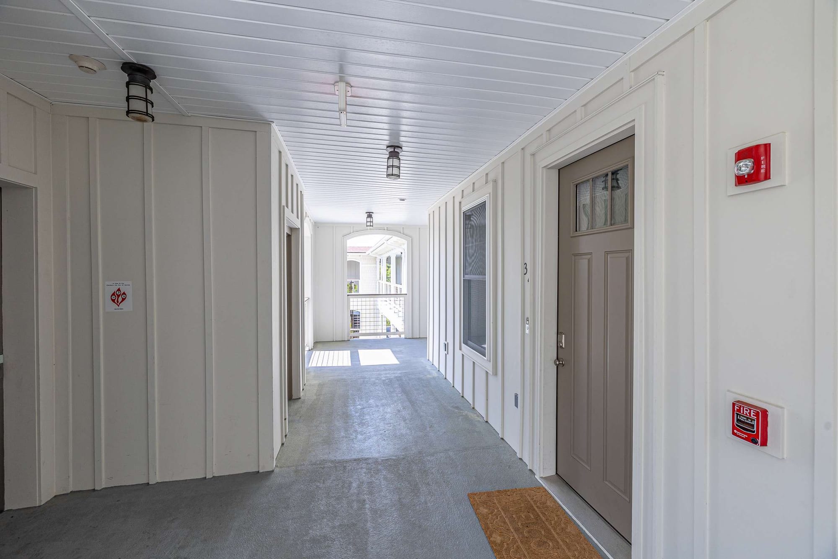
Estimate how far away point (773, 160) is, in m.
1.28
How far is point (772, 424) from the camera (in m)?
1.29
